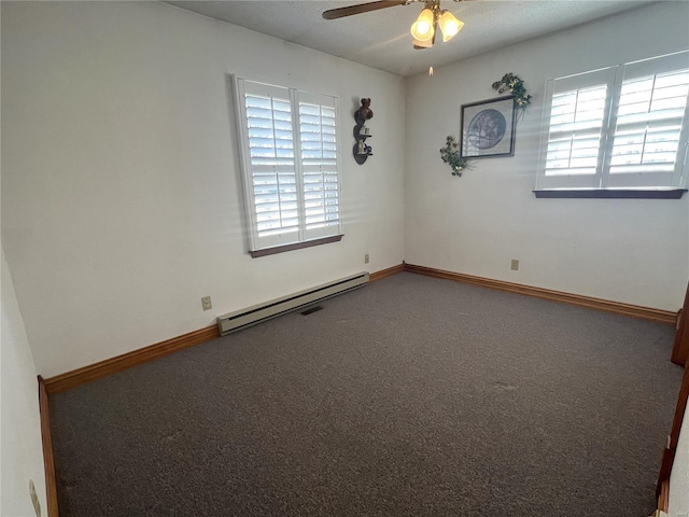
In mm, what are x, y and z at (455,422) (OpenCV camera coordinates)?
(570, 840, 1707)

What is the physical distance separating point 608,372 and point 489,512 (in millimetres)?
1408

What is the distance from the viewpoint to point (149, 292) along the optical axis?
2.41 m

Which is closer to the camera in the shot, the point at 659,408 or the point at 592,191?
the point at 659,408

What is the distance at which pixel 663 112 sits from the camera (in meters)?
2.50

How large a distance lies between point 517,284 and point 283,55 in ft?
10.5

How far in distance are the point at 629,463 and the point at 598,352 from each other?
1.07 meters

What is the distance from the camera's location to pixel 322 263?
354 cm

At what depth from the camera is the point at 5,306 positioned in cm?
140

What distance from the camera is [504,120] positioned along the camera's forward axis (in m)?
3.34

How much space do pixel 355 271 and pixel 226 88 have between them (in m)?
2.25

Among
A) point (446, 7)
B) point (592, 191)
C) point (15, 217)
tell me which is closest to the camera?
point (15, 217)

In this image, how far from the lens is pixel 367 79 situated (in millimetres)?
3648

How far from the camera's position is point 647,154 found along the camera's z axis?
261cm

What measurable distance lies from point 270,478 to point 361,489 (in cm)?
39

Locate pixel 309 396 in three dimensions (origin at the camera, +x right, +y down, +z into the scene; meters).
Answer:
(-0.21, 0.81, 1.96)

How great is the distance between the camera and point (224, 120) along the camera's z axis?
8.54 feet

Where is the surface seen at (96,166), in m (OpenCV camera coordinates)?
(-1.56, -0.58, 2.10)

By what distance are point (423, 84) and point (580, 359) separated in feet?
10.7

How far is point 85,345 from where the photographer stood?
219 cm

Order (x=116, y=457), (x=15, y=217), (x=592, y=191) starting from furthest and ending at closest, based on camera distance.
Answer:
(x=592, y=191), (x=15, y=217), (x=116, y=457)

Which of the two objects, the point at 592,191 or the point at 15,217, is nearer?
the point at 15,217

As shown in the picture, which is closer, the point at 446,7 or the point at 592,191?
the point at 446,7
